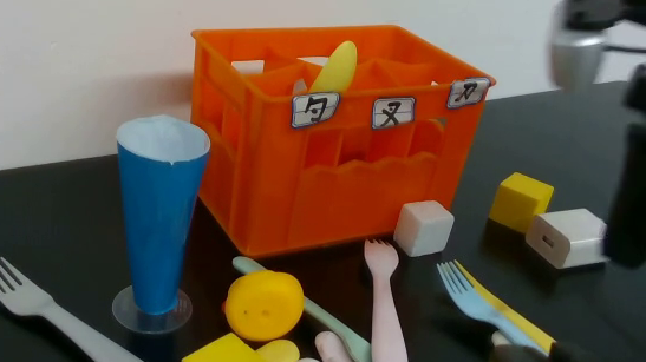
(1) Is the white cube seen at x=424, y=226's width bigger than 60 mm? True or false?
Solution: False.
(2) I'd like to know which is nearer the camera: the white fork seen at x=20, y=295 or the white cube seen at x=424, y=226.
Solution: The nearer one is the white fork.
